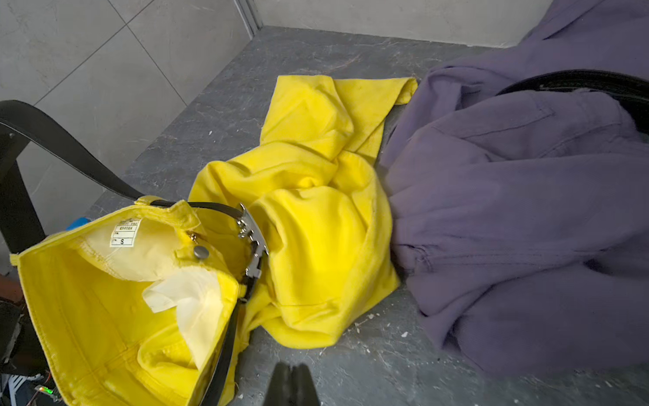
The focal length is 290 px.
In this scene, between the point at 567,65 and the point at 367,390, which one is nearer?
the point at 367,390

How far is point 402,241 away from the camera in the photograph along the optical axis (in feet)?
0.958

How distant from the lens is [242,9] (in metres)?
0.765

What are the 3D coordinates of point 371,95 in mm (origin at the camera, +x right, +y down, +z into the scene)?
(72, -159, 477)

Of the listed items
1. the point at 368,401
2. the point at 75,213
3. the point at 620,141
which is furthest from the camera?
the point at 75,213

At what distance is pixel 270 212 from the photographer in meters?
0.311

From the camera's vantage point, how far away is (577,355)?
214 mm

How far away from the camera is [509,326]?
0.760ft

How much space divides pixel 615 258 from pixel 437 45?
407mm

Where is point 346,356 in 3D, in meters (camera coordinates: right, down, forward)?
(0.021, 0.152, 0.311)

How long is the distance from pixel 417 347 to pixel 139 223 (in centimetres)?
28.6

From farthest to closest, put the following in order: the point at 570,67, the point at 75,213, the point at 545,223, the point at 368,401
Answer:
the point at 75,213 > the point at 570,67 > the point at 368,401 > the point at 545,223

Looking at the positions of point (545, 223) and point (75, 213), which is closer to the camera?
point (545, 223)

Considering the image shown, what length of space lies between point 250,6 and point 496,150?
725 millimetres

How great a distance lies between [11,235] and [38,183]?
1.339ft

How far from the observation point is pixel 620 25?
36.0 cm

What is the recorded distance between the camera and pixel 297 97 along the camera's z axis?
458 millimetres

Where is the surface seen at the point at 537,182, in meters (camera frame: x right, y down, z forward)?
(0.167, -0.015, 0.251)

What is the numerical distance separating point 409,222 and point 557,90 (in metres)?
0.230

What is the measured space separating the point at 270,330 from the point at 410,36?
0.538 meters

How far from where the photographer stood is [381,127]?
0.451 meters

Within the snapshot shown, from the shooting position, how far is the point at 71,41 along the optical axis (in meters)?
0.530

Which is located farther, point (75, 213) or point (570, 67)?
point (75, 213)
